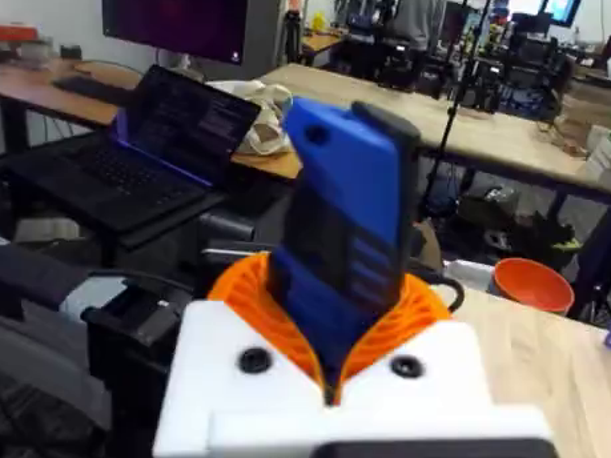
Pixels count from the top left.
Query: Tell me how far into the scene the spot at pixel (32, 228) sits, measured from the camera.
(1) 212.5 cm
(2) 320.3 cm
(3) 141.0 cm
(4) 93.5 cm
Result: (1) 212.5 cm
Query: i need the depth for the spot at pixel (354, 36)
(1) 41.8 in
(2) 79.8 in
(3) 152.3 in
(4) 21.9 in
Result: (3) 152.3 in
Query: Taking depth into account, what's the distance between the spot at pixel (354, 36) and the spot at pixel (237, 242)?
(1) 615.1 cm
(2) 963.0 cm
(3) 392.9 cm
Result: (3) 392.9 cm
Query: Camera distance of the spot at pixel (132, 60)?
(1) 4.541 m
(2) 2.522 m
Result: (2) 2.522 m
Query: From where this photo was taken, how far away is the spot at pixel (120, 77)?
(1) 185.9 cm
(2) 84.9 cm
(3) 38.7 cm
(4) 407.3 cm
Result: (1) 185.9 cm
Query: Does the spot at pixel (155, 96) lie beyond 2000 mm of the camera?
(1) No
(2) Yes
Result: (1) No
